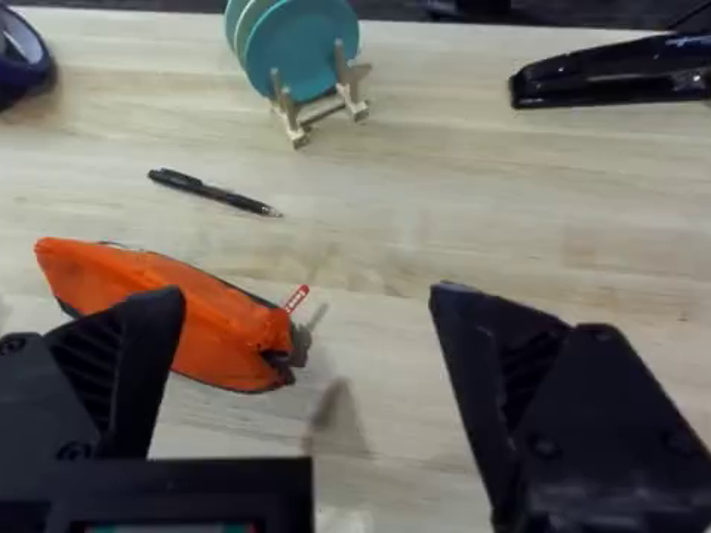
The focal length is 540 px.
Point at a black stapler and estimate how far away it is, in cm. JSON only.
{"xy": [622, 67], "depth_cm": 48.5}
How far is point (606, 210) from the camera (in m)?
0.480
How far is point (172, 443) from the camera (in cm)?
45.2
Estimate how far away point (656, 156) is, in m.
0.494
